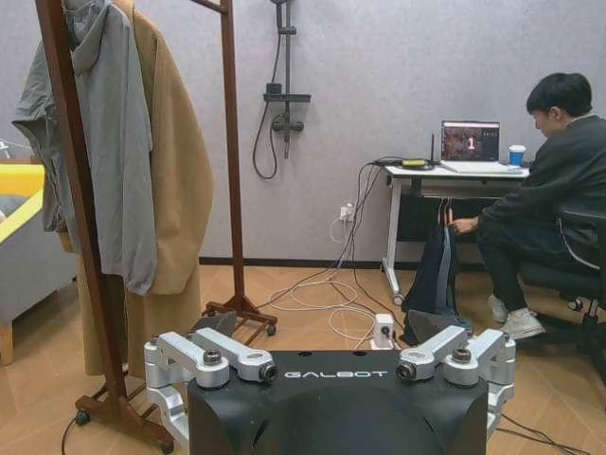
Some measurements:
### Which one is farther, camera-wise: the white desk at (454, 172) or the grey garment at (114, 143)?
The white desk.

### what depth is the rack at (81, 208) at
0.93 m.

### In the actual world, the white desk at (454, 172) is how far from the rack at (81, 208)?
1.69 m.

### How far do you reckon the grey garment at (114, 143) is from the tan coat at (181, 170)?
0.16 m.

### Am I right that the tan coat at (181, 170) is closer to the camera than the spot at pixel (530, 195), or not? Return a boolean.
True

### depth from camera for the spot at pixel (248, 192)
2.45 m.

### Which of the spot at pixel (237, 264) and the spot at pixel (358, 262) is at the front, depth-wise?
The spot at pixel (237, 264).

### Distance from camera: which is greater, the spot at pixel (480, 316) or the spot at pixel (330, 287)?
The spot at pixel (330, 287).

